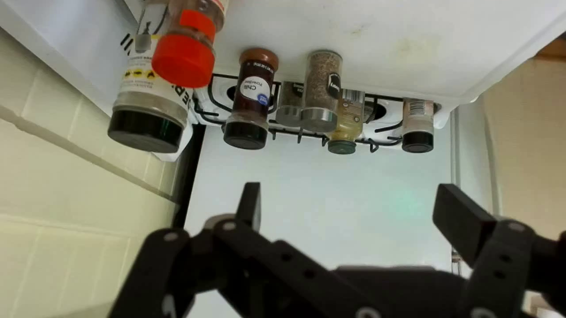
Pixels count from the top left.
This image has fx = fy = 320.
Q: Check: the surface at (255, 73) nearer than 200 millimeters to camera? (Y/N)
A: N
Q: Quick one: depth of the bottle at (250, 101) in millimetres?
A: Approximately 365 millimeters.
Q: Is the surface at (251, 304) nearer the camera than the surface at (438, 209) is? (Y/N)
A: Y
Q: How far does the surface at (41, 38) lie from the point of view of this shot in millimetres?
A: Maybe 322 millimeters.
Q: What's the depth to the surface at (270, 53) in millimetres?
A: I'd say 387 millimeters.
